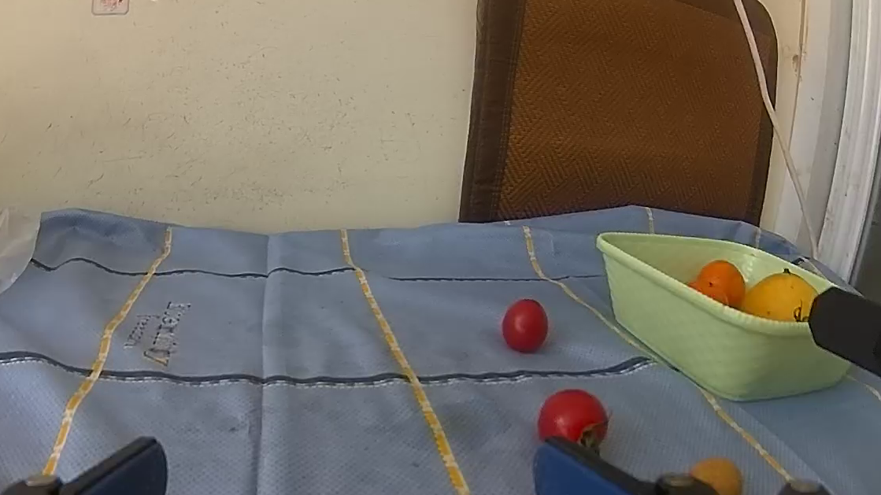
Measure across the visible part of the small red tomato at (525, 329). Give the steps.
Real size ≈ 3.0 cm
Opposite edges: (525, 299), (525, 352)
Size in pixels = 352 - 299 = 53 px
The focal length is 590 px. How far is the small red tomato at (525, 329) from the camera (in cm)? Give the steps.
Depth = focal length × real size / size in pixels = 590 × 3.0 / 53 = 33.4 cm
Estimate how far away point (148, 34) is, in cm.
44.1
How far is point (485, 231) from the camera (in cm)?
49.6
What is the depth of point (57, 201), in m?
0.485
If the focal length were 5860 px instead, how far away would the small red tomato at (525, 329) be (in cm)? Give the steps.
Depth = focal length × real size / size in pixels = 5860 × 3.0 / 53 = 331.7 cm
